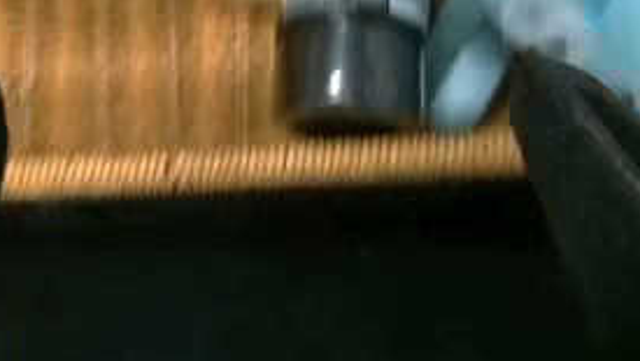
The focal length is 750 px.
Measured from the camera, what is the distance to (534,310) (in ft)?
0.967

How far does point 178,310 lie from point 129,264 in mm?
26

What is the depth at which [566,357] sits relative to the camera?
0.294m

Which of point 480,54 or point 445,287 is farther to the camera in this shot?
point 445,287

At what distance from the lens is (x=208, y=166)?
0.226 metres

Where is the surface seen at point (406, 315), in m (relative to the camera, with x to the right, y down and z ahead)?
(0.030, 0.049, 0.292)

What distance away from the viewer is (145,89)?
289 mm

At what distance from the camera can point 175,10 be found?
0.291m

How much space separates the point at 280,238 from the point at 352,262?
0.028 meters

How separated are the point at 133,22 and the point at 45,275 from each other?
0.348ft

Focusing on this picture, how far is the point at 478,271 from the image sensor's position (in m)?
0.295

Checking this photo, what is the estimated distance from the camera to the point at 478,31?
254 mm

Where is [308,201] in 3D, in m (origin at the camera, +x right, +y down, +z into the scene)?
(-0.006, 0.008, 0.293)

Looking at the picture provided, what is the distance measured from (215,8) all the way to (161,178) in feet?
0.317

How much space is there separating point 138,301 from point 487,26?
16.0 cm

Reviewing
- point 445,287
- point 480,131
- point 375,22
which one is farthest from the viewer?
point 445,287

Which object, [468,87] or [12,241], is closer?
[468,87]

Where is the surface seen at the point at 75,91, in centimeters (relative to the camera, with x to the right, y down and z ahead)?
(-9.7, -3.5, 28.8)

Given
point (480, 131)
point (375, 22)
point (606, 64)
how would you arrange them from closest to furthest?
point (606, 64) → point (375, 22) → point (480, 131)

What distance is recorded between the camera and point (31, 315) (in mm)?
283

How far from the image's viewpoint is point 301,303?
0.290 meters

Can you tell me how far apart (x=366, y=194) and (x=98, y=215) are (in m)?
0.104

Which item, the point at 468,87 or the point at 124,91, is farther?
the point at 124,91
